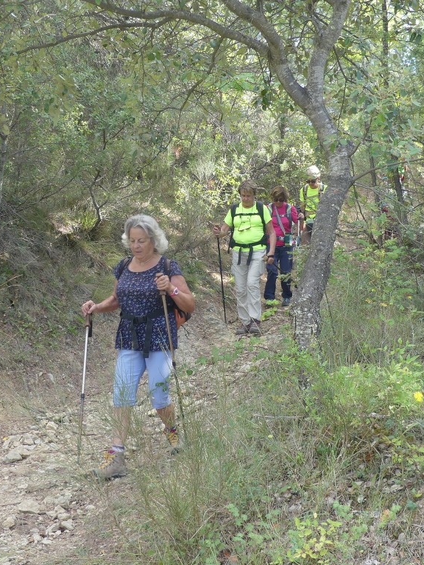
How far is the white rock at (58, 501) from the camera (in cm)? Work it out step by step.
Edges: (43, 502), (70, 502)
Real span ≈ 20.7 cm
Apparent span = 70 - 43 = 27 px
Focal length ≈ 610 px
Depth = focal length · real span / apparent span = 610 · 20.7 / 27 = 467.7 cm
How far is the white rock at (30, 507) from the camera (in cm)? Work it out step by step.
Edges: (17, 505), (40, 507)
Real span ≈ 16.8 cm
Apparent span = √((40 - 17)² + (507 - 505)²) = 23 px
Depth = focal length · real span / apparent span = 610 · 16.8 / 23 = 445.6 cm
